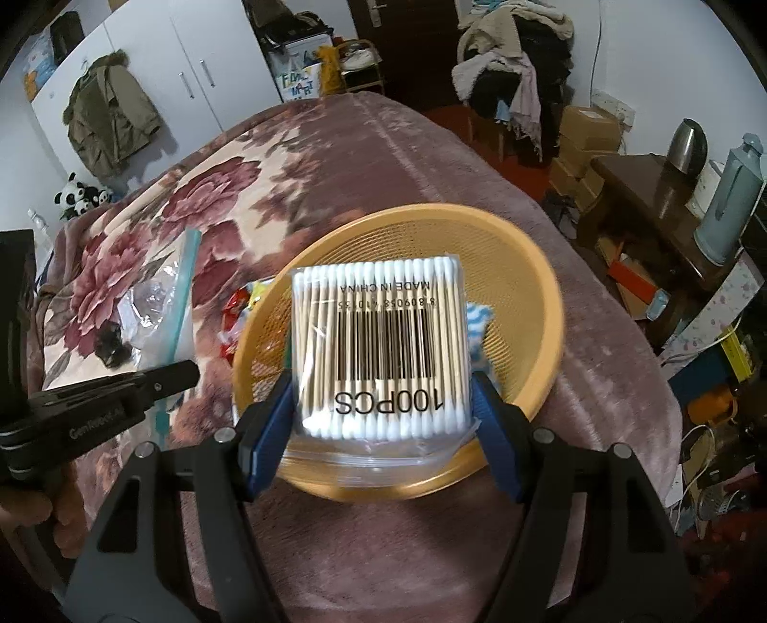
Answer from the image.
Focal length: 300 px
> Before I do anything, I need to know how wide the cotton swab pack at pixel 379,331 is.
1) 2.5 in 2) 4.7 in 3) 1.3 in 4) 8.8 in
1) 2.5 in
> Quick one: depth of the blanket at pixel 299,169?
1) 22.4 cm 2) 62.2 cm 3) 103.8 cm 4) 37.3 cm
2) 62.2 cm
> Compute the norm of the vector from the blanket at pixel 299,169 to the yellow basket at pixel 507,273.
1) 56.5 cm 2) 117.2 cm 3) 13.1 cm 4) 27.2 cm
1) 56.5 cm
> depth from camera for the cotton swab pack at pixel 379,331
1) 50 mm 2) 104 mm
2) 104 mm
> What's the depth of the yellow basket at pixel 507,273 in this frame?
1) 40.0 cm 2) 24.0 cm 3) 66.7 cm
2) 24.0 cm
